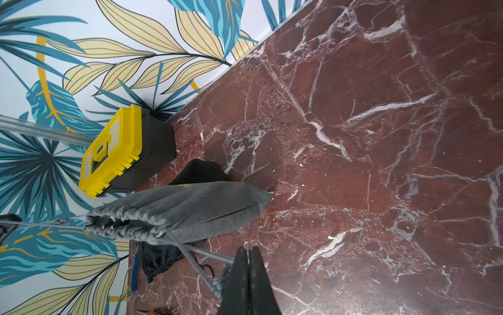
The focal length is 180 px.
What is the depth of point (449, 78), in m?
0.279
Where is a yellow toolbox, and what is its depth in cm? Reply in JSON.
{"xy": [131, 149], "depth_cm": 51.3}
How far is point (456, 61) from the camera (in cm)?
27.9
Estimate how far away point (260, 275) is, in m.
0.073
